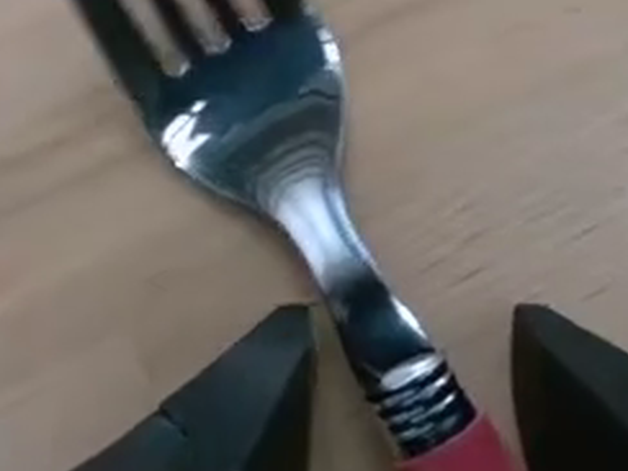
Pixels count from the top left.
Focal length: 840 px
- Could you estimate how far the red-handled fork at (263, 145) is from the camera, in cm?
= 10.6
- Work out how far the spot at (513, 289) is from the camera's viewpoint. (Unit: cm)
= 10.8
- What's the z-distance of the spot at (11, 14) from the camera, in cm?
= 10.9
